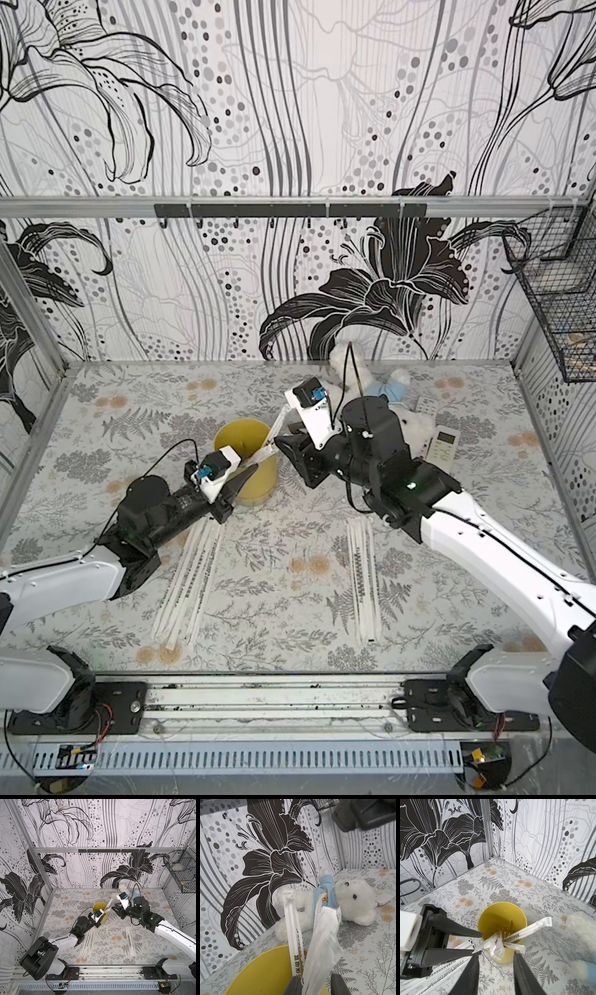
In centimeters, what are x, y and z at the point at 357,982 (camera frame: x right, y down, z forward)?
(12.1, 16.2, 26.3)

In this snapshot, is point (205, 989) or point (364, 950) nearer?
point (364, 950)

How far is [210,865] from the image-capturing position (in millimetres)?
456

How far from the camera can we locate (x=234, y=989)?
175mm

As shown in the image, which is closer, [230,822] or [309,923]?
[309,923]

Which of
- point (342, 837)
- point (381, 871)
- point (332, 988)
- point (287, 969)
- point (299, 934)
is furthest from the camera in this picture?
point (342, 837)

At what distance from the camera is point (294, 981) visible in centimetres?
8.4

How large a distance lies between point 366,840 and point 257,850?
51.7 cm

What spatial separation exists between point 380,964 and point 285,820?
0.572 m

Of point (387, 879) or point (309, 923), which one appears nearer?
point (309, 923)

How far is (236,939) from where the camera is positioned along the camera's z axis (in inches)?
20.40

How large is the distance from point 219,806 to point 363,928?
1.747 feet

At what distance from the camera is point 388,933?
0.325 meters

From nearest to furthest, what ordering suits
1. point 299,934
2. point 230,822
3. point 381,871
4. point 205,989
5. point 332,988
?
point 332,988 → point 299,934 → point 205,989 → point 230,822 → point 381,871

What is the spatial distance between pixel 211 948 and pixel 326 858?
0.617 meters

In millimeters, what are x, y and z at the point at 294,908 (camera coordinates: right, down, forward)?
(-2, 15, 182)

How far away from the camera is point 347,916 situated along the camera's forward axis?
371 millimetres

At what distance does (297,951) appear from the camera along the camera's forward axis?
0.176m

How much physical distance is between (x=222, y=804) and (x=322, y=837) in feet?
1.458

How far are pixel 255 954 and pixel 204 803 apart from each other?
430 mm

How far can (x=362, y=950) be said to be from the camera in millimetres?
315

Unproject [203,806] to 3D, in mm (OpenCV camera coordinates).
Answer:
(-257, -231, 427)

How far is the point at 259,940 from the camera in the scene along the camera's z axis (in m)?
0.505
